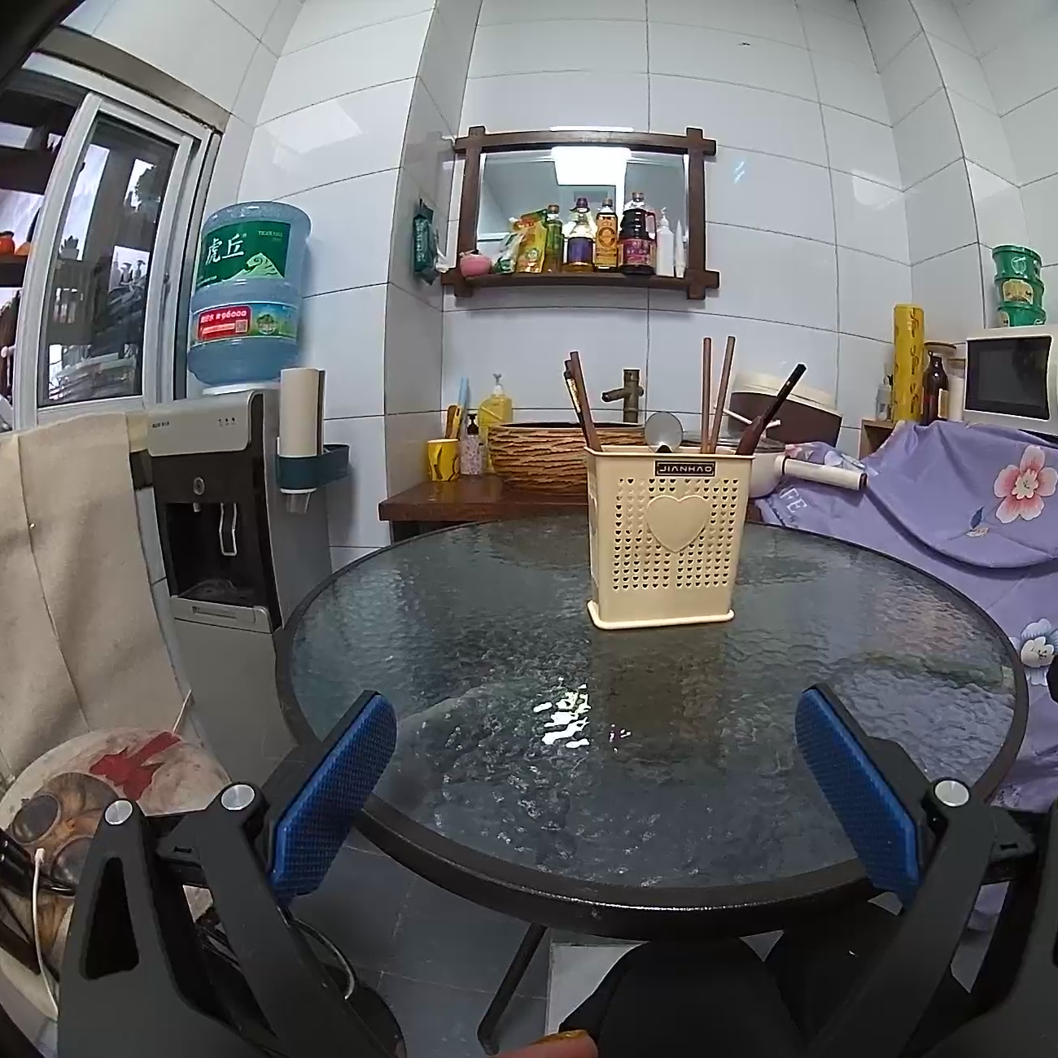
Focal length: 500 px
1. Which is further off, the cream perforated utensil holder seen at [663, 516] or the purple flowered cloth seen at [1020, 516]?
purple flowered cloth
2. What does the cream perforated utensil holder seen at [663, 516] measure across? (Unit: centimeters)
13.5
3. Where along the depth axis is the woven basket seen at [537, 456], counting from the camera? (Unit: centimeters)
99.8
